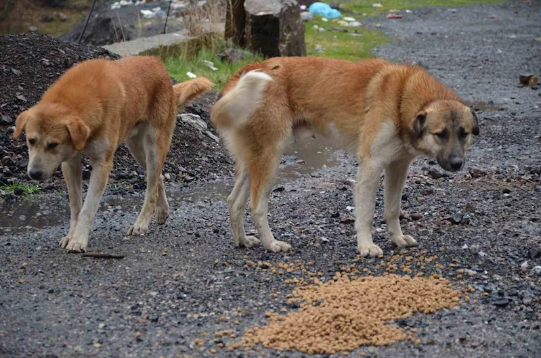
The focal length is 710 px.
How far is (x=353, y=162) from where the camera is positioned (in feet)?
31.6

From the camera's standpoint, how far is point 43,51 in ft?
33.0

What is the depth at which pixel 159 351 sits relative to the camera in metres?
4.27

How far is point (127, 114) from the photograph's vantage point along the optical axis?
6.44 meters

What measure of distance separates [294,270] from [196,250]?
98 cm

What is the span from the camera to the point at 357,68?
6332 millimetres

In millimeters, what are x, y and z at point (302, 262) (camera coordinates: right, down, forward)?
(265, 699, 5887)

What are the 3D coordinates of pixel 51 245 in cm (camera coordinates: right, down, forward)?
(-194, 59, 627)

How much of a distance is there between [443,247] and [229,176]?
11.8 ft

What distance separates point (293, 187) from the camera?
843 centimetres

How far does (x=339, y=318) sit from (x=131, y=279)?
175 centimetres

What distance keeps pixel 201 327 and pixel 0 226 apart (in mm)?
3200

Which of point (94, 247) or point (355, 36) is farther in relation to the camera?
point (355, 36)

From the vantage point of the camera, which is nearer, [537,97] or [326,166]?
[326,166]

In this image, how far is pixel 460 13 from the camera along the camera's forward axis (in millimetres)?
25797

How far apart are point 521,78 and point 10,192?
1057 cm

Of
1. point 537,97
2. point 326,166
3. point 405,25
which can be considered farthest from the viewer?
point 405,25

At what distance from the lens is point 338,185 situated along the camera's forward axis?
27.6ft

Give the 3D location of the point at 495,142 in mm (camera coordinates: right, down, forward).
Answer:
(3287, -533, 10305)

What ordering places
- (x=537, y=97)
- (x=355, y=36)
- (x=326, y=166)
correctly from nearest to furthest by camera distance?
1. (x=326, y=166)
2. (x=537, y=97)
3. (x=355, y=36)

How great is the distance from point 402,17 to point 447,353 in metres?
21.5

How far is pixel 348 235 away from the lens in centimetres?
664

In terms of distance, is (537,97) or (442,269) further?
(537,97)
